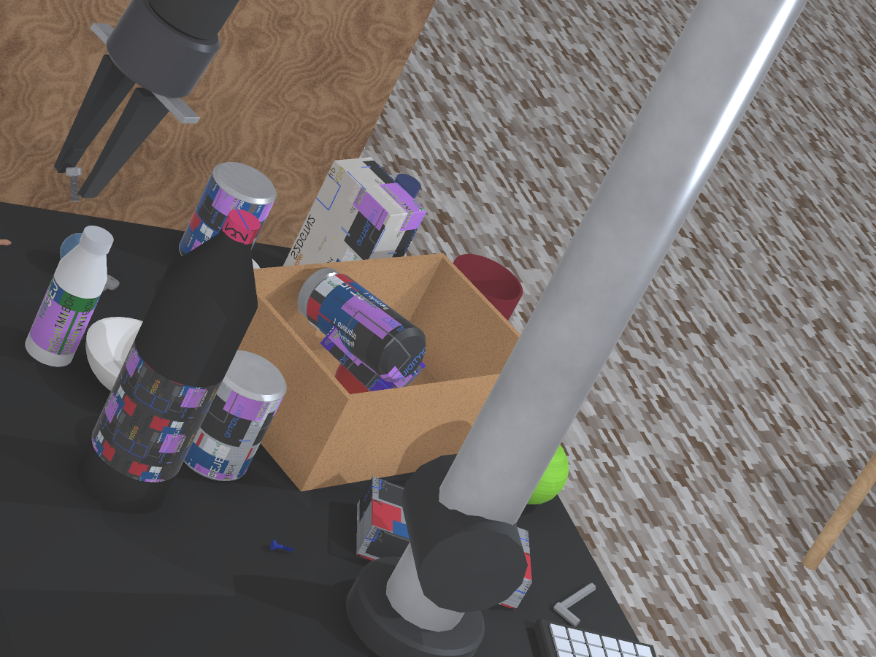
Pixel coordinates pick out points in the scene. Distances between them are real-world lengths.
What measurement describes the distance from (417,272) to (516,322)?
1.68 m

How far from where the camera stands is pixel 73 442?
7.425ft

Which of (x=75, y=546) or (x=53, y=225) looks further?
(x=53, y=225)

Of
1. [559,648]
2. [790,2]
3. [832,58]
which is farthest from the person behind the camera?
[832,58]

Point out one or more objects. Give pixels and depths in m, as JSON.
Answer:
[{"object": "bottle", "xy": [173, 371], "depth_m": 2.127}]

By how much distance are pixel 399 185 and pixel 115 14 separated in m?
0.43

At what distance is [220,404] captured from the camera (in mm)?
2265

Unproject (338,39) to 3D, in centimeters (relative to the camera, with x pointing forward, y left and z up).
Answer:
(290.8, 12.1, 35.1)

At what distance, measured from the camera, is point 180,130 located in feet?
9.56

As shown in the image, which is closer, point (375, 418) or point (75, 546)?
point (75, 546)

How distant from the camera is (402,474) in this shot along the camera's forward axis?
8.057ft

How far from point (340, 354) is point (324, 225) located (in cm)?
23.5

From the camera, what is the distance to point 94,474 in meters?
2.20

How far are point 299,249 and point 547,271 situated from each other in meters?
1.87

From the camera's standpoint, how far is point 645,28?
5.67 metres

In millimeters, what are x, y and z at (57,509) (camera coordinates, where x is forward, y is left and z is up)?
(2173, 346, -164)

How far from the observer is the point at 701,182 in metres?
1.97

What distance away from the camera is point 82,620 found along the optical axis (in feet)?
6.78
